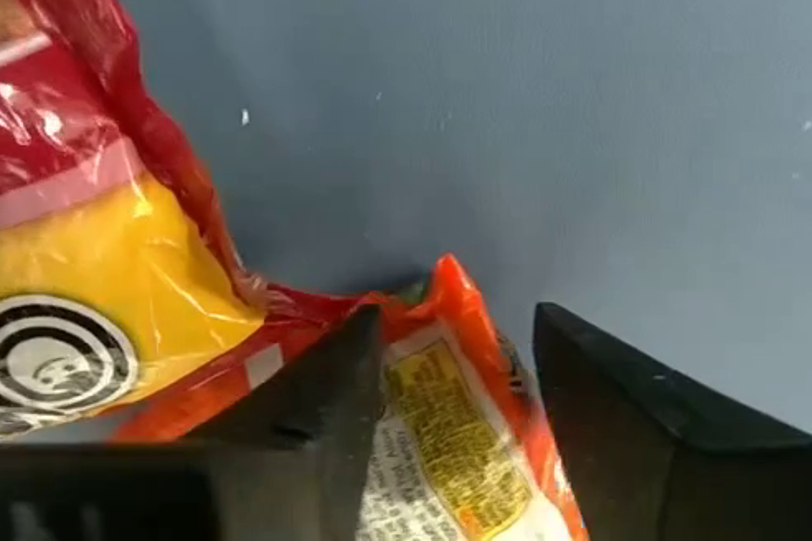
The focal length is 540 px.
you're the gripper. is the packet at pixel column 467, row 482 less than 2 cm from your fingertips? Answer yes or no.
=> No
